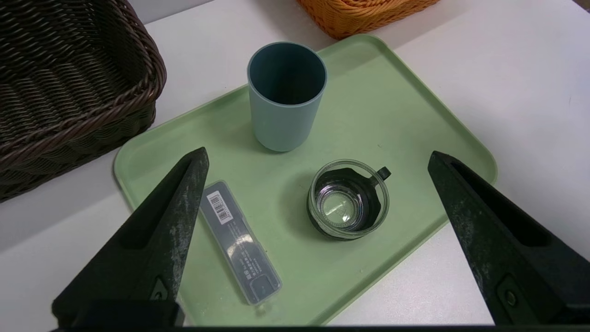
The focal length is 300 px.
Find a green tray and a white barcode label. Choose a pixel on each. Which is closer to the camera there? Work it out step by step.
Green tray: at (384, 122), depth ~ 37.9 cm
White barcode label: at (215, 199), depth ~ 30.1 cm
Depths: 30.1 < 37.9
Answer: white barcode label
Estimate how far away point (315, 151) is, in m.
0.35
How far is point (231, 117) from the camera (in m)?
0.36
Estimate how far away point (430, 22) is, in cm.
46.7
